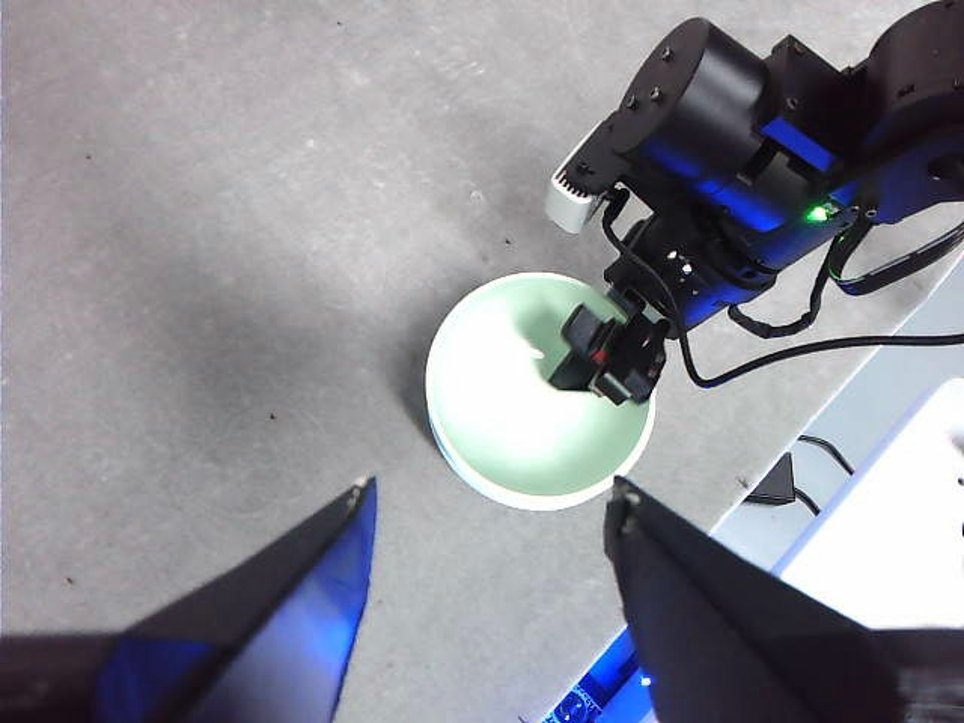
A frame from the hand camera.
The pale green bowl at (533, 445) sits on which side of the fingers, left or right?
right

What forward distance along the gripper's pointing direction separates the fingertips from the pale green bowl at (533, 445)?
276mm

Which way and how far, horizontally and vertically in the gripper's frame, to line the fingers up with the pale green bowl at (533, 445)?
right 26mm; down 131mm

